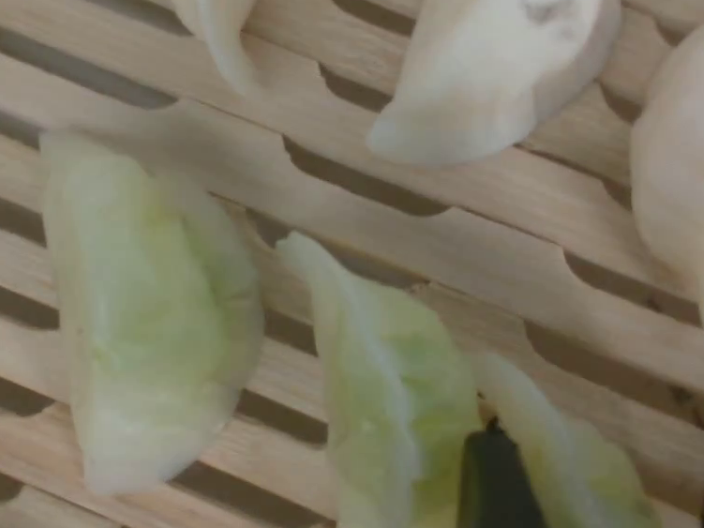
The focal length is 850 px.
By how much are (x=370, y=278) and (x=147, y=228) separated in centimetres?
3.8

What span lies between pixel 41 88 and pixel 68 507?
70 millimetres

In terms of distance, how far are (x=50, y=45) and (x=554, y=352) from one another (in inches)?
3.88

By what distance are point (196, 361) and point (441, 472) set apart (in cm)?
3.8

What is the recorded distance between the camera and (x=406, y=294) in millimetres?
140

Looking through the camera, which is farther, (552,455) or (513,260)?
(513,260)

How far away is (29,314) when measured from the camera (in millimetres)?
139

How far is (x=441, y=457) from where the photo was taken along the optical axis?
4.60 inches

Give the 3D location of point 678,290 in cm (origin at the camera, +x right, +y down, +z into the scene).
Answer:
(5.2, 0.4, 14.1)

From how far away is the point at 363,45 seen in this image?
0.462ft

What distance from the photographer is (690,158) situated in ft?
0.418

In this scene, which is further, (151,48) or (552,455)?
(151,48)

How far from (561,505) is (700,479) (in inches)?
1.50

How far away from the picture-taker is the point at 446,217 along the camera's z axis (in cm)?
14.1

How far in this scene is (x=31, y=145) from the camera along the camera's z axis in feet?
0.459

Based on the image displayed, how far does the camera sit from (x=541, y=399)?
132mm

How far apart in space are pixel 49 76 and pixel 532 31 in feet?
0.257

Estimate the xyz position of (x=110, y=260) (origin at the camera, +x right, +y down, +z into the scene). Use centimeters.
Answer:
(-3.4, -0.1, 11.9)

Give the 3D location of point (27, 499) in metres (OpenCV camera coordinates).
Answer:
(-0.053, 0.039, 0.135)

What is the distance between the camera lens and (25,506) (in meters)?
0.135
